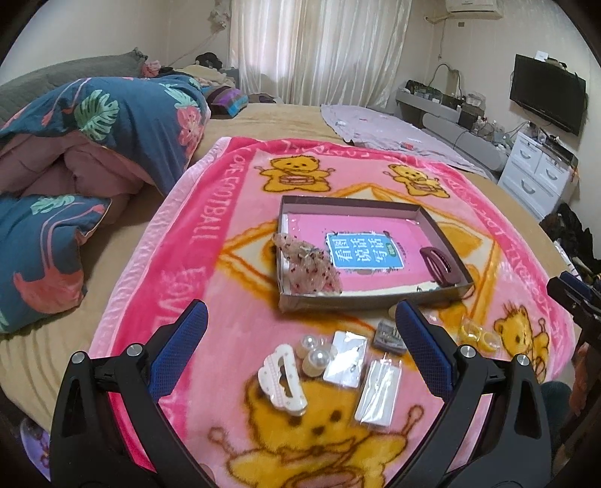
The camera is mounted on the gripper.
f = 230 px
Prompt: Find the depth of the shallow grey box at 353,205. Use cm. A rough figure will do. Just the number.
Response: 45

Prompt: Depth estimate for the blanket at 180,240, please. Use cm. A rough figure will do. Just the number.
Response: 37

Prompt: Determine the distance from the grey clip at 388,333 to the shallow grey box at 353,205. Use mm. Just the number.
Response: 271

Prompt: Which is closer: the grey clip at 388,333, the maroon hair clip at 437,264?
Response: grey clip

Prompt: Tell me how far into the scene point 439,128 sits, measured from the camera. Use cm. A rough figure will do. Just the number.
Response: 183

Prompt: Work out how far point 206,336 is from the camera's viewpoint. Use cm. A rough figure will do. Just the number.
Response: 24

